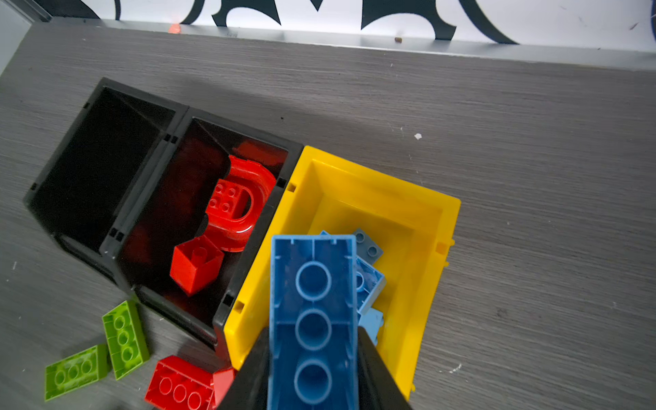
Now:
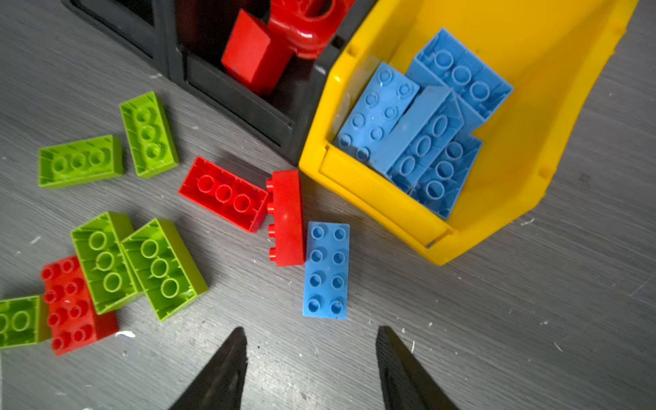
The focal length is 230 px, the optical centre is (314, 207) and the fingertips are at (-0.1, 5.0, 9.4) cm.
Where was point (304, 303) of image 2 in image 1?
out of view
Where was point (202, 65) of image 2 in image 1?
[150, 294]
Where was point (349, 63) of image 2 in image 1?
[237, 318]
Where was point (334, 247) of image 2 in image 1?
out of view
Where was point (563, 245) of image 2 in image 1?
[495, 390]
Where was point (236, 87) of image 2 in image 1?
[176, 310]
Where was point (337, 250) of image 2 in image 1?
out of view
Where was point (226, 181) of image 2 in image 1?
[181, 381]
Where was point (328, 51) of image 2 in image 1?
[223, 308]
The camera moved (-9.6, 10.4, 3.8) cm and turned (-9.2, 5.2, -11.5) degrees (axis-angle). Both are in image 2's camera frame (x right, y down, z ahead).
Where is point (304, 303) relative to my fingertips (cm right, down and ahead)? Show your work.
Same point in image 1: out of view, so can't triangulate
Estimated depth: about 16.5 cm
Right of the camera: about -0.7 cm
Down from the camera: about 6.5 cm
Offset = (right, down, depth) - fingertips = (-0.7, 6.5, 16.5) - (-0.1, 5.0, 9.4) = (-0.6, 1.5, 7.1) cm
Between the fingers? no
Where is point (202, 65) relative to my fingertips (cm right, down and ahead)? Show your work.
Same point in image 1: (150, 294)
Lens distortion: small, but non-square pixels can throw off triangulation
Estimated depth: about 16.2 cm
Right of the camera: about -7.8 cm
Down from the camera: about -9.3 cm
Offset = (right, down, depth) - fingertips = (-7.8, -9.3, 16.2) - (-0.1, 5.0, 9.4) = (-7.7, -14.3, 6.8) cm
Between the fingers? no
